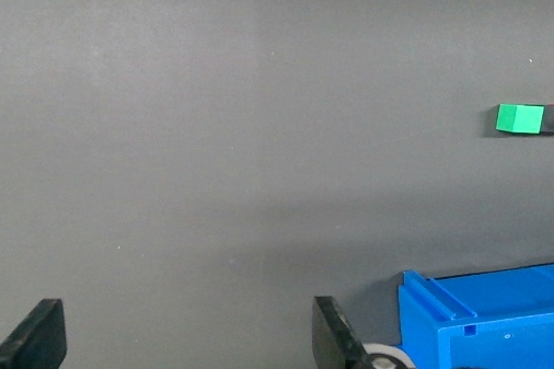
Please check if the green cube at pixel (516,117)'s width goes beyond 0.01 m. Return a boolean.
true
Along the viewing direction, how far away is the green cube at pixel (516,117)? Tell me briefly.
0.562 m.
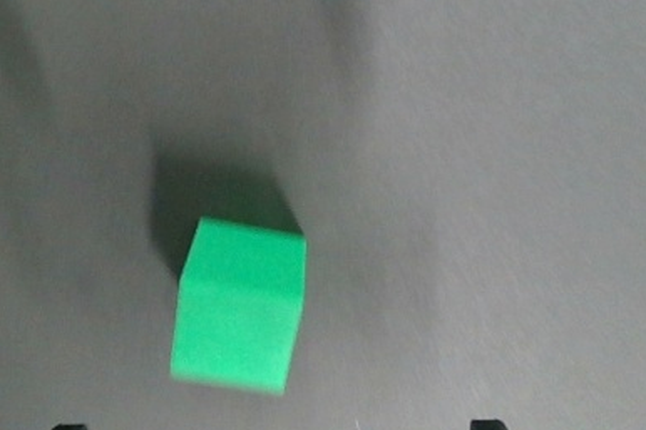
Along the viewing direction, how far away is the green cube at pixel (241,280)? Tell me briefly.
0.182 m.
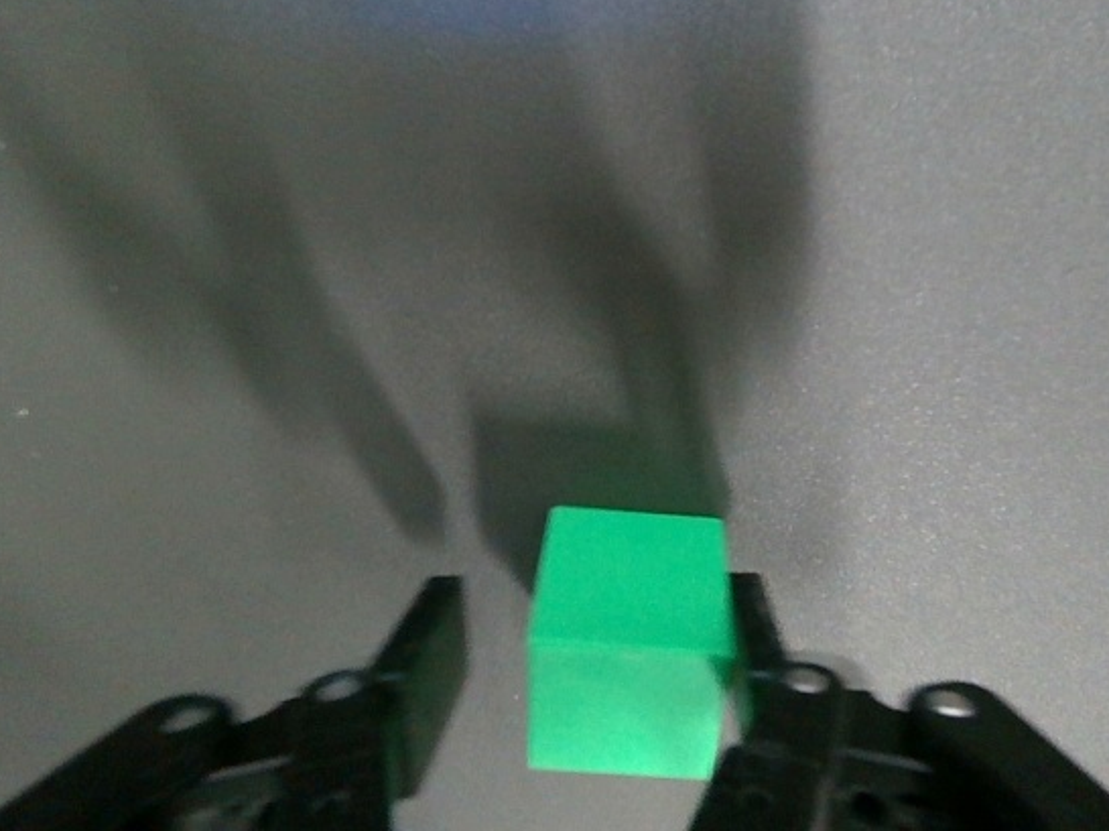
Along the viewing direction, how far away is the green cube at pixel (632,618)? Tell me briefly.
0.134 m.
